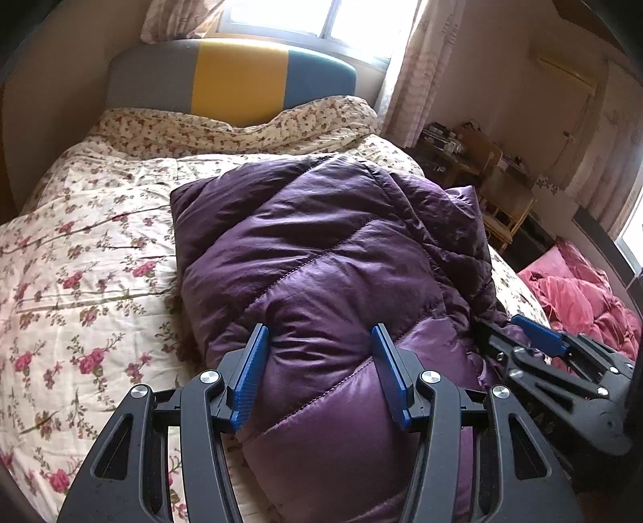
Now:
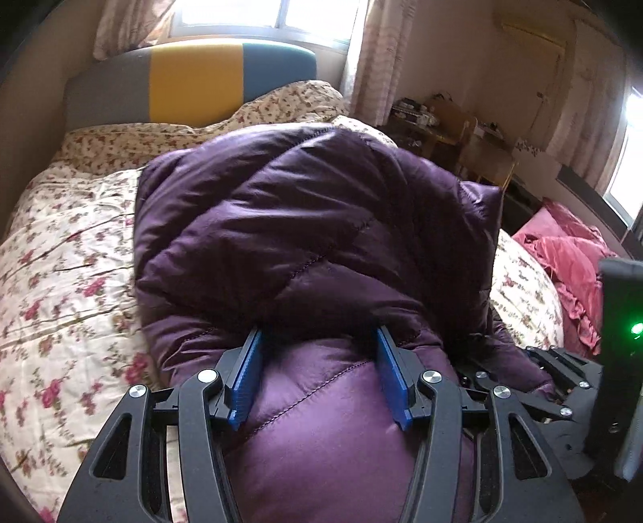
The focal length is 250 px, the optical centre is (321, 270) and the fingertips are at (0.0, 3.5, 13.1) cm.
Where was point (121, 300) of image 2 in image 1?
[172, 285]
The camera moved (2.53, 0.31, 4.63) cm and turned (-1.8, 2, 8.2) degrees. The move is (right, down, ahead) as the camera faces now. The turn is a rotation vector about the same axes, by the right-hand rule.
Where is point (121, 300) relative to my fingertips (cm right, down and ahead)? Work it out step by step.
Match in image 1: (172, 285)
Lens distortion: too large to triangulate
Depth ≈ 17.2 cm
Right of the camera ≈ -18.2 cm
Down from the camera ≈ 2.7 cm
From the fingertips = (right, down, depth) - fingertips = (-18.2, 2.7, 17.2) - (0.0, 3.5, 13.1) = (-18.2, -0.8, 4.1) cm
If I closed now, would that point be between the fingertips? no
